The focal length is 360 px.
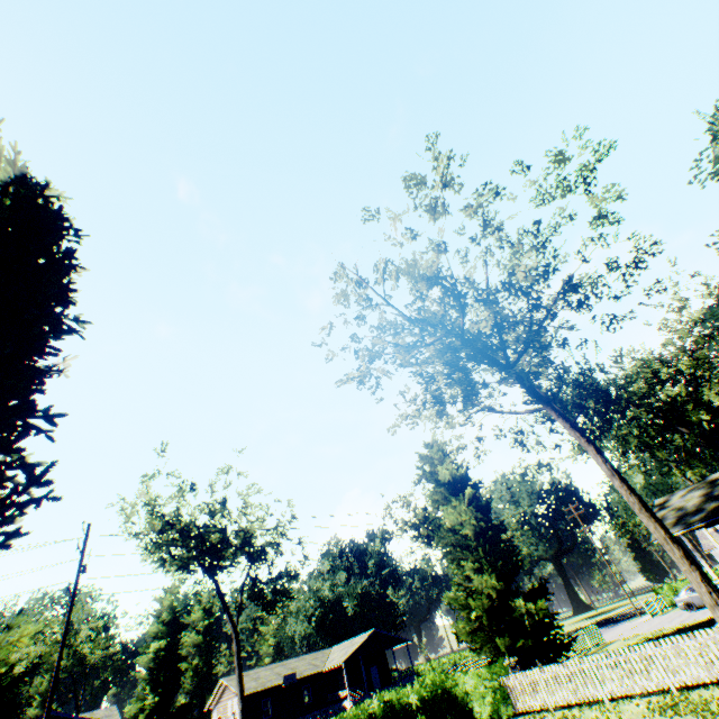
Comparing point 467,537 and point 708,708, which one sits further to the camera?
point 467,537

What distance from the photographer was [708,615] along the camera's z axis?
989 inches

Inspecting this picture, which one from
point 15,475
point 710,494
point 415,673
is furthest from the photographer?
point 415,673

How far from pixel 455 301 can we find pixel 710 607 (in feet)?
50.9

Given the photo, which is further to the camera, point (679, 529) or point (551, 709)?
point (679, 529)

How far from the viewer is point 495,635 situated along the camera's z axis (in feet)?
73.7

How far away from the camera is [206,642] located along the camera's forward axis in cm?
7206

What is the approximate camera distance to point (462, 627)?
24.3 metres

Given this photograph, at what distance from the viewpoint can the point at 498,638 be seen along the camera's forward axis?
848 inches

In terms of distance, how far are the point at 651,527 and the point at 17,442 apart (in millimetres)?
20940

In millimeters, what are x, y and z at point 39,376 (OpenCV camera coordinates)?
(-9967, 543, 11211)

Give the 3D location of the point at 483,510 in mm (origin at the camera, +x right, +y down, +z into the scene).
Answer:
(9091, 11066, 26328)

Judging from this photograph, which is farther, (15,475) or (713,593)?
(713,593)

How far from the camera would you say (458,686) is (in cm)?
1795

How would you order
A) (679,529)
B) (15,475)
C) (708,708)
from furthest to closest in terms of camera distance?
1. (679,529)
2. (708,708)
3. (15,475)

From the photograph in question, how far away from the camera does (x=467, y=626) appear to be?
75.8ft

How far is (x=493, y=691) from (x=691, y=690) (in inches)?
311

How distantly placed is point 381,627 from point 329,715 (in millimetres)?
19655

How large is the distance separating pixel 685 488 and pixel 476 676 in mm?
18148

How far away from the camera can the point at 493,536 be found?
2462cm

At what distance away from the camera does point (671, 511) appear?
21.8 meters

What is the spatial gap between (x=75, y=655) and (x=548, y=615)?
9432 cm

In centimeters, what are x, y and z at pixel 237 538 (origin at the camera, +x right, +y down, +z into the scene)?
(-1060, 1558, 3125)
